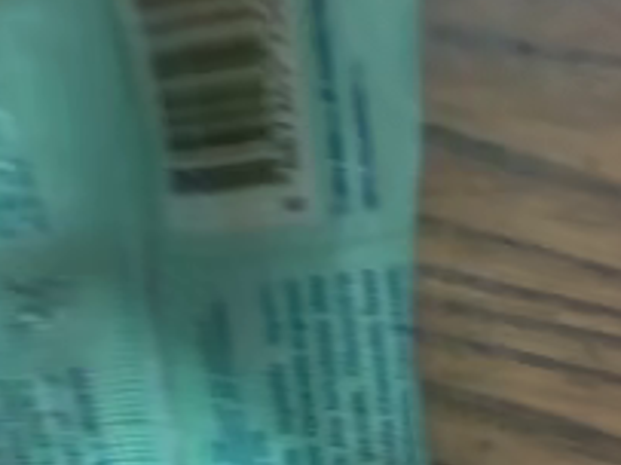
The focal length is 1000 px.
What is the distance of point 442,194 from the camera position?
0.416 ft

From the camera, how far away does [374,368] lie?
11.0 cm

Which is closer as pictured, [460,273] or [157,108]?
[157,108]

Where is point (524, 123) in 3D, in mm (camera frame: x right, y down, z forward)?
(24, -12, 125)

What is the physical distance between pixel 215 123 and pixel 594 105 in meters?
0.048

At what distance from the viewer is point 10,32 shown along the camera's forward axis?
0.313ft

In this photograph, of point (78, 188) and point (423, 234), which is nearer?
point (78, 188)

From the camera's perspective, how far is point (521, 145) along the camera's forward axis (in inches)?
4.96

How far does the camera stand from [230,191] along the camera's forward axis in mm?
102

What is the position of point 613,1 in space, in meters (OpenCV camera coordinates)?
(0.033, -0.025, 0.122)

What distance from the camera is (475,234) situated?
12.8 centimetres

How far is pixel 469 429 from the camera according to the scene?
13.5 cm

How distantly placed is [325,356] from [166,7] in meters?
0.040

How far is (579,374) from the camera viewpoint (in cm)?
13.4

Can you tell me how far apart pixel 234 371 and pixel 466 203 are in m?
0.038

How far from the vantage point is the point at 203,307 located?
10.5 cm

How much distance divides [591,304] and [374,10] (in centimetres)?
5.1

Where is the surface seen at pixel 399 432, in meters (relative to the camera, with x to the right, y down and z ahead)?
(0.010, 0.022, 0.113)

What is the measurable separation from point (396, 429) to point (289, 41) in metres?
0.044

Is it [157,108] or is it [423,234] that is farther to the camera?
[423,234]

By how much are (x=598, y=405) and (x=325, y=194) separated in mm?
54
